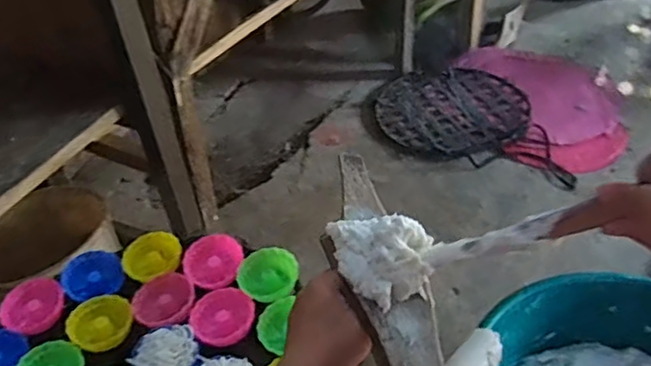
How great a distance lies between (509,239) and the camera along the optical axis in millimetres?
367

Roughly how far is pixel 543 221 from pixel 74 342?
44.8 cm

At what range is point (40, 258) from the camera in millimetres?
1035

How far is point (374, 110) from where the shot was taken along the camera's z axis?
1553 mm

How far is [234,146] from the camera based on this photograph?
1544 mm

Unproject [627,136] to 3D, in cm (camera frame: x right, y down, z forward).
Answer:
(70.2, -10.9, 141.0)

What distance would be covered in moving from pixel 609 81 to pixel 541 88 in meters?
0.232

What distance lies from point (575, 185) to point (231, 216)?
2.401 ft

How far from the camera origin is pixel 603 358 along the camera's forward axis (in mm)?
892

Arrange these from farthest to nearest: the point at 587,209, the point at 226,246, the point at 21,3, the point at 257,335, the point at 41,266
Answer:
the point at 41,266 > the point at 21,3 > the point at 226,246 > the point at 257,335 > the point at 587,209

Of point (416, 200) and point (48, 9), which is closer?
point (48, 9)

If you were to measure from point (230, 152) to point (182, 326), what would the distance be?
98.9 centimetres

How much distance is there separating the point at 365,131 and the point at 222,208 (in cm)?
39.8

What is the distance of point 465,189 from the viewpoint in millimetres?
1278

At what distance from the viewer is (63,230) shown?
1.040 metres

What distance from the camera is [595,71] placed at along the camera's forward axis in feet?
5.354

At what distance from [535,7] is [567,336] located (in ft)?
4.479

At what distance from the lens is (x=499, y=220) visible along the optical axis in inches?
47.53

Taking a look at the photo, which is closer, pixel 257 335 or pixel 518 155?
pixel 257 335

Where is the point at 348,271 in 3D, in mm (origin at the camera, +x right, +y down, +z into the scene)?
(15, 56, 385)

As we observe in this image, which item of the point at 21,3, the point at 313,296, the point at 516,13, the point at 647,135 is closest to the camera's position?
the point at 313,296

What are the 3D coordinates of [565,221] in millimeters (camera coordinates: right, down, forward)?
(142, 23, 358)

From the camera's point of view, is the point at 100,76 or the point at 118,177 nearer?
the point at 100,76
